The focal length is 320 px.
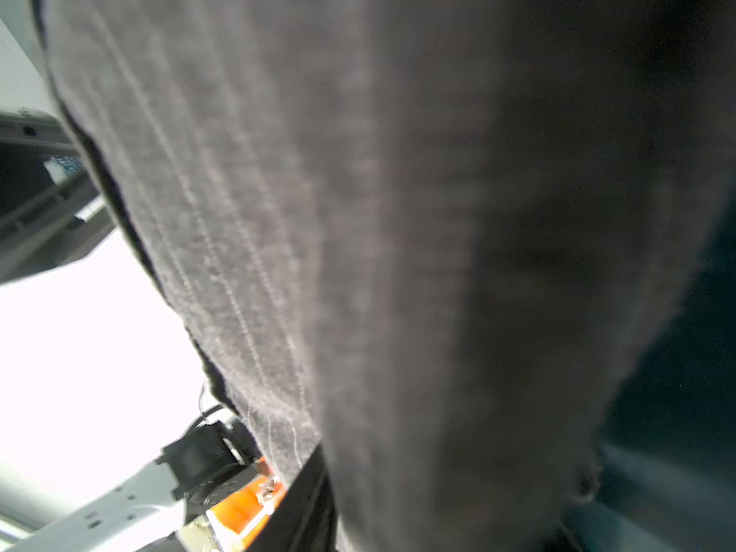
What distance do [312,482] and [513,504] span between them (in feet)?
0.143

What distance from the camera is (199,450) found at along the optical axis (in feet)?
1.345

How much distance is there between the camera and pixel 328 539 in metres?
0.079

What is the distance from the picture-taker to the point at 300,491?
0.073 m

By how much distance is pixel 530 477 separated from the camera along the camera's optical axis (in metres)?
0.056

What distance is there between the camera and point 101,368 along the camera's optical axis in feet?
2.220

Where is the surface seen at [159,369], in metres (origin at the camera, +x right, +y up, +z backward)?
(-0.437, -0.186, -0.731)

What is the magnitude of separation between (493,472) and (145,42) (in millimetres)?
89

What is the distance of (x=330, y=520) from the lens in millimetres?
83

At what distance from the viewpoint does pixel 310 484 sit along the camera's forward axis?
7.5cm

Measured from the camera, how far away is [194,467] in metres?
0.397

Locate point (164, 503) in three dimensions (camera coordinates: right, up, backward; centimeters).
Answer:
(-21.5, -22.7, -36.9)

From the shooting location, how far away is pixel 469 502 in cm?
5.9

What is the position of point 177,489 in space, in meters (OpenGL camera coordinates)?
(-0.207, -0.219, -0.379)
